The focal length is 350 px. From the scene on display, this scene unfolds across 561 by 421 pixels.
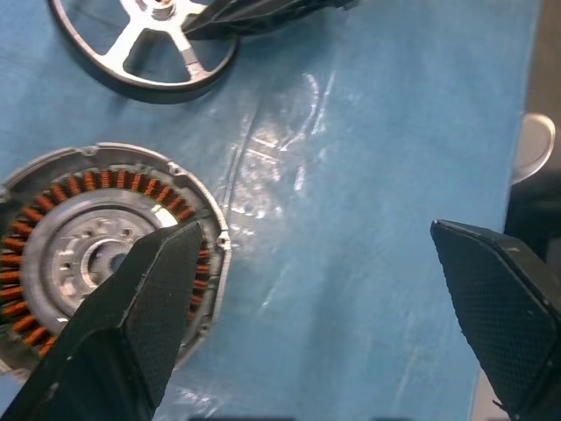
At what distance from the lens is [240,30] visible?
0.17 m

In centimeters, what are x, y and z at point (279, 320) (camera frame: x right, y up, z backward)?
(0.0, -5.4, -17.1)

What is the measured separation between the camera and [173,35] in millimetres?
165

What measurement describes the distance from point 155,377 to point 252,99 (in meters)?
0.15

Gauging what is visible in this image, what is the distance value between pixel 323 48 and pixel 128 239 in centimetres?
14.9

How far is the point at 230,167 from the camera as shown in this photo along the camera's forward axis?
0.587ft

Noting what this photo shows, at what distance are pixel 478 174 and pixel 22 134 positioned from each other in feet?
0.81

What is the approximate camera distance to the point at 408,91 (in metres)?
0.20

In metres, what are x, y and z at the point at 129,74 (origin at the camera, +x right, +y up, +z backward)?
(-0.074, 0.068, -0.168)

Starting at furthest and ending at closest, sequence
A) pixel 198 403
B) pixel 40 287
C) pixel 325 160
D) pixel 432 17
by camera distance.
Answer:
pixel 432 17, pixel 325 160, pixel 198 403, pixel 40 287

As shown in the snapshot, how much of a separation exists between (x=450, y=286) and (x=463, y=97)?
0.534ft

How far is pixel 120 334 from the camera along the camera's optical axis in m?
0.06

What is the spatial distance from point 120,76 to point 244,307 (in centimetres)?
12.5

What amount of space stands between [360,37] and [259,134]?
0.09 meters

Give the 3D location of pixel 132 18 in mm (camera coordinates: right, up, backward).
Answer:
(-69, 91, -161)

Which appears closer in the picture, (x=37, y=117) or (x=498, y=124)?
(x=37, y=117)

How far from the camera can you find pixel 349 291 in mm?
180

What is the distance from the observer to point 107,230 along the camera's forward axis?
0.14m

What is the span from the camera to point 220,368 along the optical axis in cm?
16.3

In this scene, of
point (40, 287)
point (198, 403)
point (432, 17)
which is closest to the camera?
point (40, 287)

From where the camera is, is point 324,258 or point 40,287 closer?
point 40,287

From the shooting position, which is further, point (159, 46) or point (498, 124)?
point (498, 124)

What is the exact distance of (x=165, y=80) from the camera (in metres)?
0.18
